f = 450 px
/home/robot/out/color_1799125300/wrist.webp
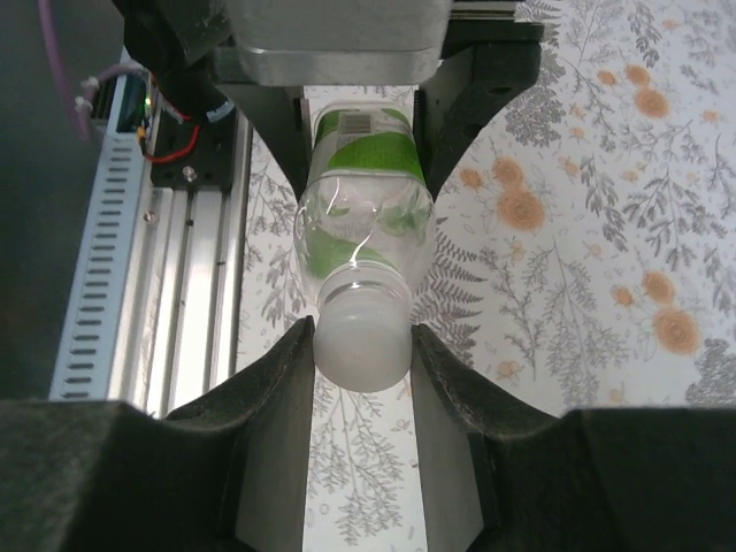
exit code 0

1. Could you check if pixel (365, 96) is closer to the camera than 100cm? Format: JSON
{"result": true}
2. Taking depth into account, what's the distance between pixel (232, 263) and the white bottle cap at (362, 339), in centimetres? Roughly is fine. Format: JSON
{"result_cm": 27}
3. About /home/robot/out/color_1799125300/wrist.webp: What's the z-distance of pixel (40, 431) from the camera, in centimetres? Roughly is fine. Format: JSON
{"result_cm": 3}
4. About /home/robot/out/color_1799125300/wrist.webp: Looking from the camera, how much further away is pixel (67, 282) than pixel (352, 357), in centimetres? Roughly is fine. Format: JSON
{"result_cm": 23}
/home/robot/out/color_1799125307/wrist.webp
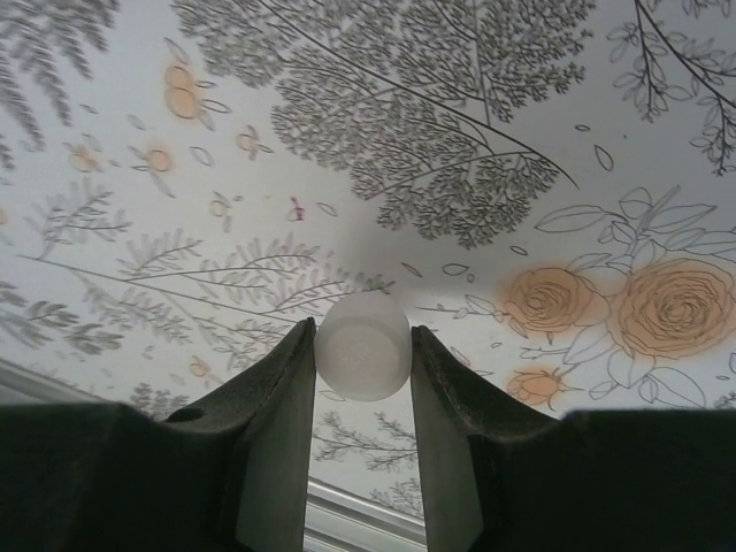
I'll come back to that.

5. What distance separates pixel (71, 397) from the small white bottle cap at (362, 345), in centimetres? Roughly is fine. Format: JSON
{"result_cm": 19}
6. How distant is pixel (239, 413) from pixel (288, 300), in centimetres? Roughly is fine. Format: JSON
{"result_cm": 11}
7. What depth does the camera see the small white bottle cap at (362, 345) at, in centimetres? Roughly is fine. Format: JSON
{"result_cm": 14}
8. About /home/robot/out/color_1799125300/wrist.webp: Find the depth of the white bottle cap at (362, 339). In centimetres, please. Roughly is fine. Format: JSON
{"result_cm": 14}
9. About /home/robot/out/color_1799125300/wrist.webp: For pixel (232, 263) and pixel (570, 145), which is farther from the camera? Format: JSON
{"result": "pixel (570, 145)"}
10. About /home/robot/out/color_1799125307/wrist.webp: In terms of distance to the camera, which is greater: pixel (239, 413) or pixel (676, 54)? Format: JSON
{"result": "pixel (676, 54)"}
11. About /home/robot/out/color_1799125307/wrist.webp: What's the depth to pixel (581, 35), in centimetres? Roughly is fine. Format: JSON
{"result_cm": 12}
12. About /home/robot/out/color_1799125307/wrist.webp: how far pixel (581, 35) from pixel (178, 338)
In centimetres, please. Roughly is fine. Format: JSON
{"result_cm": 19}
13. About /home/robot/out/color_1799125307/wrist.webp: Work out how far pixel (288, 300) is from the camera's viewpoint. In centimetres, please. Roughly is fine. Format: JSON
{"result_cm": 18}
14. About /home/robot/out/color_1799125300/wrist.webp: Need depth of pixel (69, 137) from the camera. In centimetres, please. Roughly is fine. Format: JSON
{"result_cm": 42}
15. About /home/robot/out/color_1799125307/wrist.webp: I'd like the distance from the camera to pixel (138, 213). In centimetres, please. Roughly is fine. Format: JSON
{"result_cm": 18}
